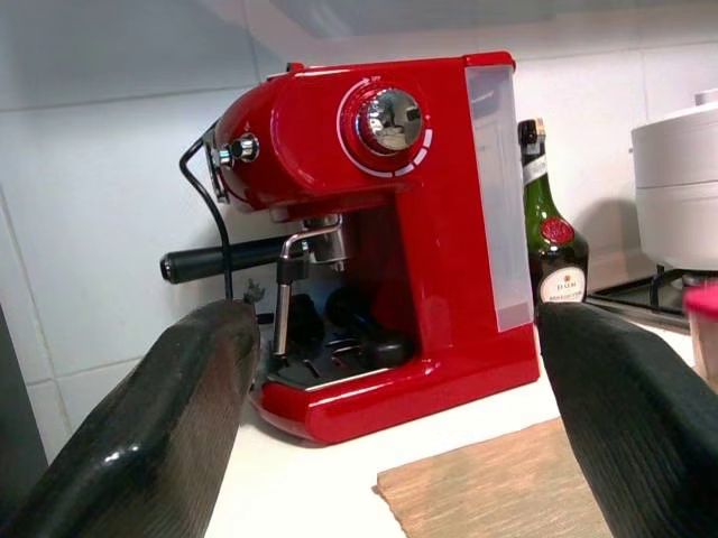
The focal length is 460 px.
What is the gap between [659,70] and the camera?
67.4cm

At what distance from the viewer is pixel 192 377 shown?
0.215ft

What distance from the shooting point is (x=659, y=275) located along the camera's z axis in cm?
53.7

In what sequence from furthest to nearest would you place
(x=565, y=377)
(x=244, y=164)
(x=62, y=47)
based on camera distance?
(x=62, y=47), (x=244, y=164), (x=565, y=377)

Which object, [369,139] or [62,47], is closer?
[369,139]

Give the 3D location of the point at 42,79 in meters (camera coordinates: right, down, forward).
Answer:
(-0.325, -0.192, 0.453)

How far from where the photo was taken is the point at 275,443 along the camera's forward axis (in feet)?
1.153

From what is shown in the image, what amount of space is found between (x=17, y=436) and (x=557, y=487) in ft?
1.358

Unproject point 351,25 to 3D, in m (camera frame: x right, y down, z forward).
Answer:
(-0.014, -0.290, 0.536)

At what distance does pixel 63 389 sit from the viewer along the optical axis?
476mm

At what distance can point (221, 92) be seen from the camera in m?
0.502

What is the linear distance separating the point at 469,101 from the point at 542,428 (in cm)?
24.4

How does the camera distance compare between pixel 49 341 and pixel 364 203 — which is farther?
pixel 49 341

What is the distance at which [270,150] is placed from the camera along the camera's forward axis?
1.021 ft

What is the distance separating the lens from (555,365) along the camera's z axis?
92 mm

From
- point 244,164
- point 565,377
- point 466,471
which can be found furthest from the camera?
point 244,164

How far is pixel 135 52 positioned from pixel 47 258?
0.235 m

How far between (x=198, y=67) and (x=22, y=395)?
36.5 cm

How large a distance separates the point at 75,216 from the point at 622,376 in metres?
0.532

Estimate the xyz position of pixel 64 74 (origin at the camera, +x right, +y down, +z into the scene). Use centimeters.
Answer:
(-30.5, -19.9, 45.8)

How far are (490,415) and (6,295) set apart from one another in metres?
0.480

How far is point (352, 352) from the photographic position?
0.412m

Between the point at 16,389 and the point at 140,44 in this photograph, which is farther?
the point at 140,44
